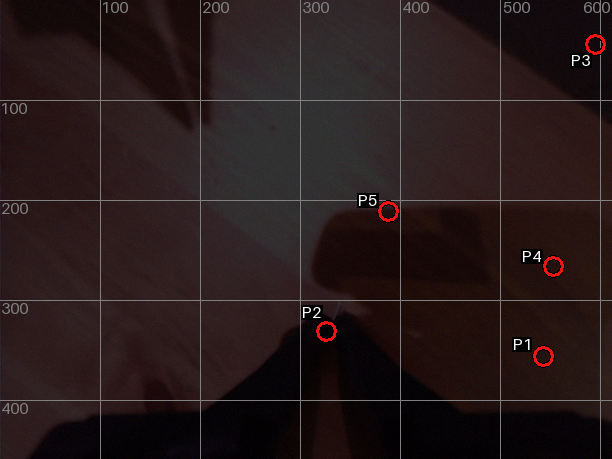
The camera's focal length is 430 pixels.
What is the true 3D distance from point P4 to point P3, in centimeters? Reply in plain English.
Around 6.1 cm, point to point.
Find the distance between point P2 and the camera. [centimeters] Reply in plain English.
Estimated at 13.1 cm.
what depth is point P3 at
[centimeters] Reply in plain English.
I'd estimate 11.6 cm.
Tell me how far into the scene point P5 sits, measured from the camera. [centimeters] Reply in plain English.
Looks like 12.6 cm.
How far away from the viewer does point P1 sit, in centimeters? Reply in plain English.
Estimated at 12.4 cm.
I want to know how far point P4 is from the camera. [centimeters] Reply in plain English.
12.1 cm or so.
